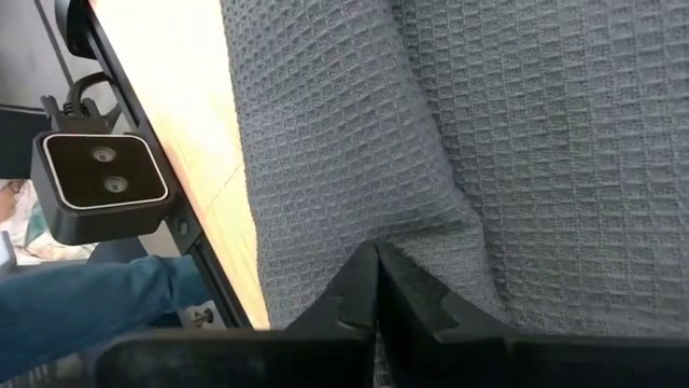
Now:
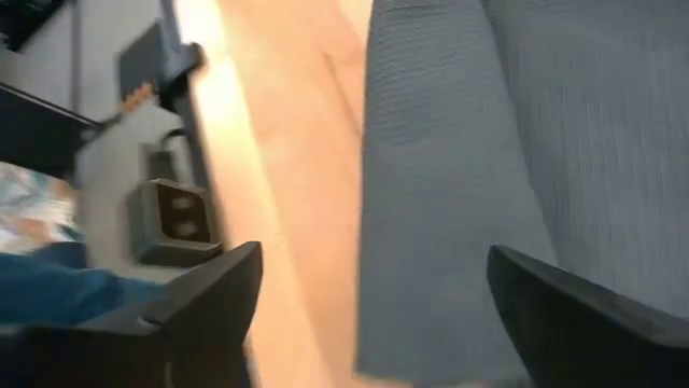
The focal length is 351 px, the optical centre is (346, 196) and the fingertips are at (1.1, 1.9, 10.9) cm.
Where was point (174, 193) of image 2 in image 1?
[93, 142]
